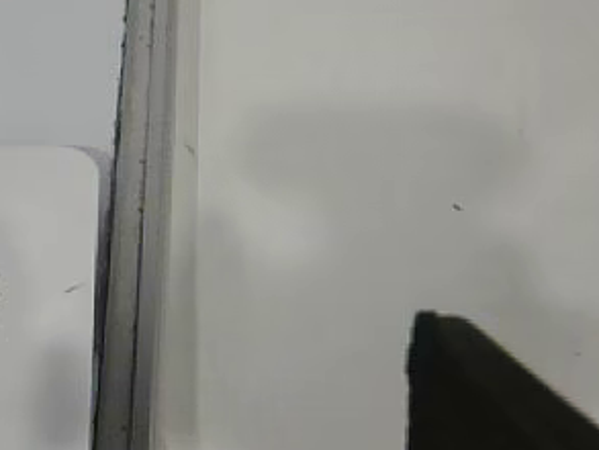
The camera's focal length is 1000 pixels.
camera to the surface at (x=287, y=5) longer than camera to the surface at (x=99, y=301)?
Answer: yes
If I drew a straight line from the surface at (x=463, y=346) to the surface at (x=207, y=422), how long would it be? (in millimeters) No need to be exact.
Answer: Around 234 millimeters.
Say the depth of the surface at (x=463, y=346). (in millimeters) No need to be exact.
Answer: That's 111 millimeters.
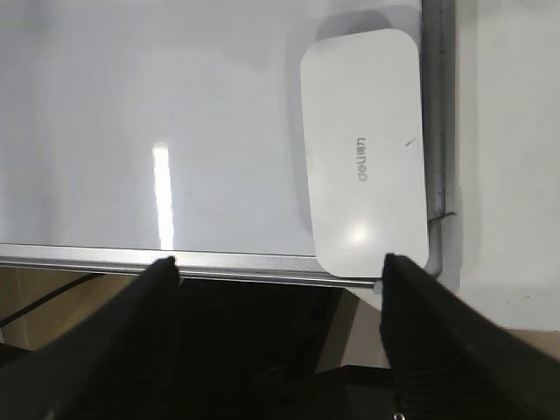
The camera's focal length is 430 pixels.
camera to the surface at (x=255, y=171) longer than camera to the surface at (x=78, y=234)?
Answer: no
If I drew a straight line from the surface at (x=172, y=12) to the surface at (x=451, y=178), how long would it be? (in millimeters) No need to be exact.
Answer: Around 210 millimeters.
Say the depth of the surface at (x=172, y=12). (in millimeters) No need to be exact.
Answer: That's 292 millimeters.
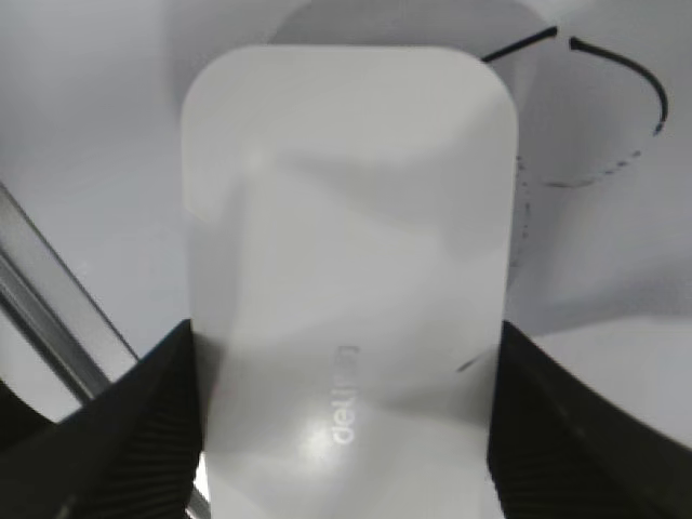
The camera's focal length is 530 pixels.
camera to the surface at (x=201, y=451) longer than camera to the surface at (x=257, y=21)?
Answer: no
If I drew a straight line from the surface at (x=357, y=296) to the surface at (x=611, y=256), how long would it be? (in millimeters) No need to be exact.
Answer: Around 84 millimeters.
Say the depth of the surface at (x=357, y=296). (in millimeters) No need to be exact.
Answer: That's 102 millimeters.
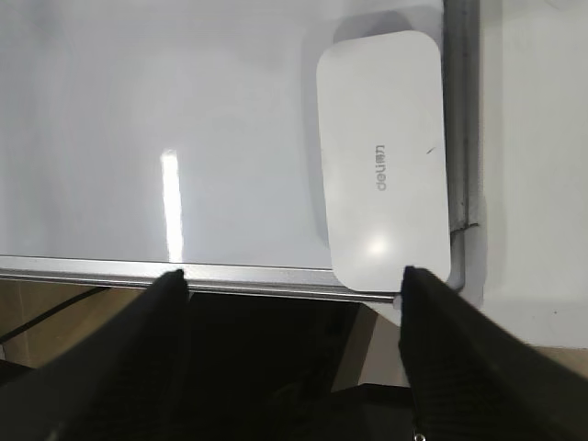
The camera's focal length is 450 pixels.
camera to the surface at (x=434, y=157) longer than camera to the surface at (x=308, y=219)?
Answer: no
If I drew a straight line from the surface at (x=445, y=361) to the surface at (x=17, y=278), how long would it be? (in millimeters) No need to be exact.
Answer: Around 363 millimeters.
Say the depth of the surface at (x=17, y=278). (in millimeters) No need to be exact.
Answer: That's 355 millimeters.
